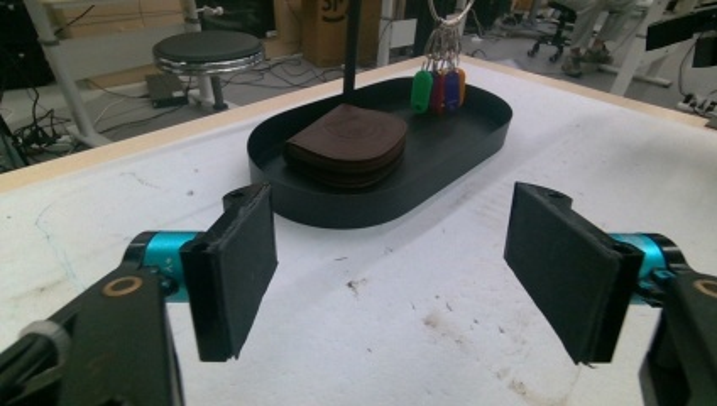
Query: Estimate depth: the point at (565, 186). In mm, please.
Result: It's about 323 millimeters away.
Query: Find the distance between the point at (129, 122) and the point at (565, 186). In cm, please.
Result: That's roughly 191.3 centimeters.
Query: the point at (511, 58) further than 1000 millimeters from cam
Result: yep
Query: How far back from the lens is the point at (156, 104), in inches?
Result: Estimated at 72.8 inches.
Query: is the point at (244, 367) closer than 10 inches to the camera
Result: yep
